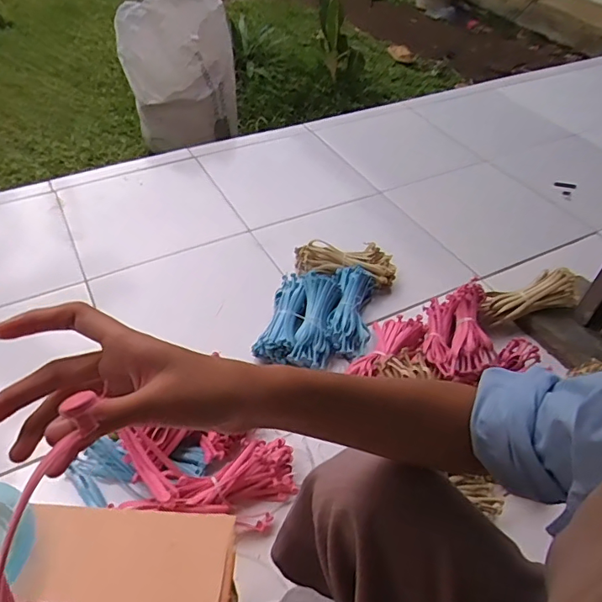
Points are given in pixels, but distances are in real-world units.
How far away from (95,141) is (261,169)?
0.825 m

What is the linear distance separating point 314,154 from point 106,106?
1.111 meters

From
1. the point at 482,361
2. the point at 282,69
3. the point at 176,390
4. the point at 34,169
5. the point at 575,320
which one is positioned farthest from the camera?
the point at 282,69

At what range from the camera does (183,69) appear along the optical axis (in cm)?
151.8

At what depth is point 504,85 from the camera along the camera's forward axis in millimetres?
1736

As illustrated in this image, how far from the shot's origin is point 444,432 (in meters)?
0.347

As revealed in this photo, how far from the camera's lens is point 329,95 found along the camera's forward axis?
6.820 feet

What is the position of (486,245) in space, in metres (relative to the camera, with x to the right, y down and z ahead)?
(0.505, -0.152, 1.360)

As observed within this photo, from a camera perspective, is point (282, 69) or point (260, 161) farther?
point (282, 69)

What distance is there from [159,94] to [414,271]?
948mm

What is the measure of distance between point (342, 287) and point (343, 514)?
689 millimetres

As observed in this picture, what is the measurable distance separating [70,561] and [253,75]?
7.029 feet

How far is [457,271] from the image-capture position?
58.18 inches

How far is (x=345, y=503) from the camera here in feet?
1.225

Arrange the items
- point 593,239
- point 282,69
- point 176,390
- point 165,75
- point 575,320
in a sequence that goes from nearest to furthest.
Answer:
point 176,390, point 575,320, point 593,239, point 165,75, point 282,69

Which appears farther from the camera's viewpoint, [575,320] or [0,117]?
[0,117]

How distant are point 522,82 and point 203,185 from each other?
1205mm

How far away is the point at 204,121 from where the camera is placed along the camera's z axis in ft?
5.150

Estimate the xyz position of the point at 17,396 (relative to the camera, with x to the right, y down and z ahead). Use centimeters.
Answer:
(-15.3, 5.1, 26.9)

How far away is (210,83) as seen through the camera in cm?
154.9

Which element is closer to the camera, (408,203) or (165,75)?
(408,203)

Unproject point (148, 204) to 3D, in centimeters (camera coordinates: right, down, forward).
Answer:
(-40.4, -25.5, 132.1)

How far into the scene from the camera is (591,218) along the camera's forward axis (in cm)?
130.8
